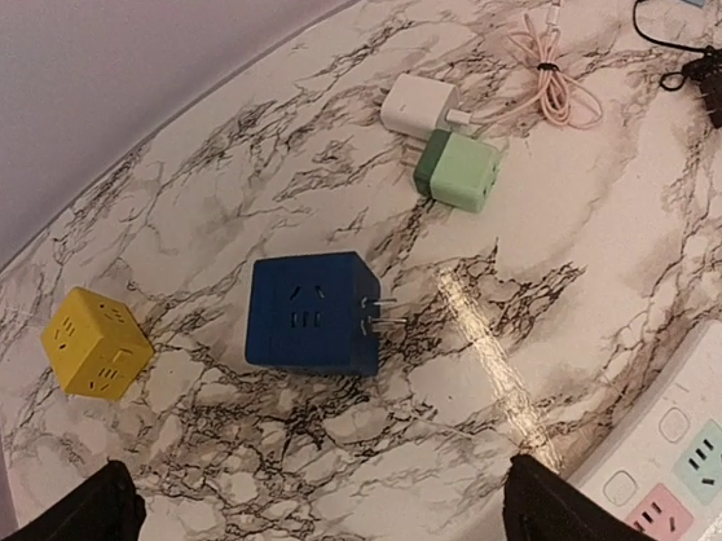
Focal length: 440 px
<question>how far do I still have to push forward to be even with the yellow cube at (96, 347)
A rough figure will do. Tell me briefly.</question>
<answer>Around 16 cm to go.</answer>
<question>how far do I still have to push forward to be even with the blue cube socket at (312, 302)
A rough figure will do. Tell me briefly.</question>
<answer>Around 13 cm to go.</answer>
<question>how far do I still have to push forward to be even with the green plug adapter at (456, 172)
A rough figure will do. Tell me briefly.</question>
<answer>Around 19 cm to go.</answer>
<question>How much do the fingers need to go left or right to get in line with the green plug adapter at (456, 172)? A rough figure will do. Tell me briefly.</question>
<answer>Close to 8 cm to the right.</answer>
<question>Need the left-right offset of the yellow cube at (96, 347) wrt the fingertips. A rough figure will do. Tell me briefly.</question>
<answer>It comes to 15 cm to the left.</answer>
